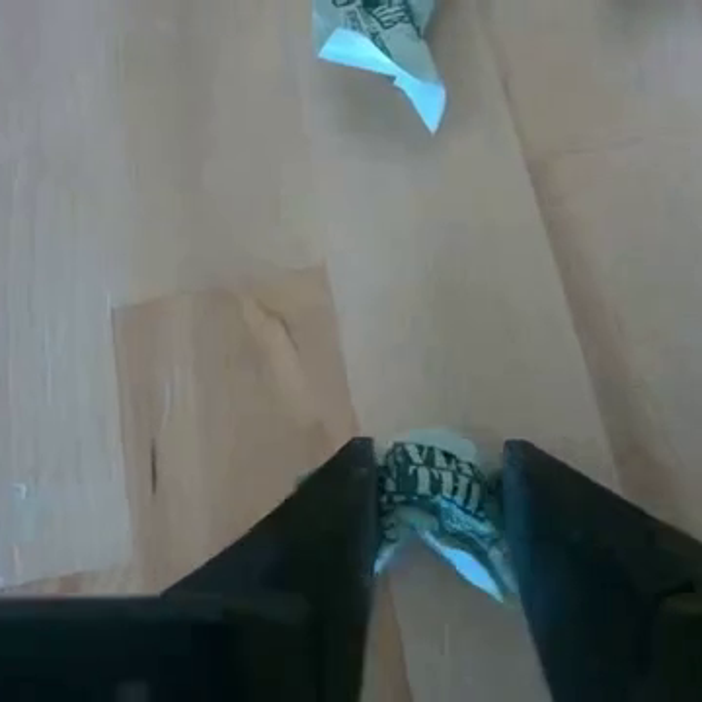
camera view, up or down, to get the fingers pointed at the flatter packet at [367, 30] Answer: up
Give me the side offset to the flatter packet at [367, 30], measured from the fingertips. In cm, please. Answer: left: 1.3
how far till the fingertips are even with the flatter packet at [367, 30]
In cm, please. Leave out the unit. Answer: 4.3
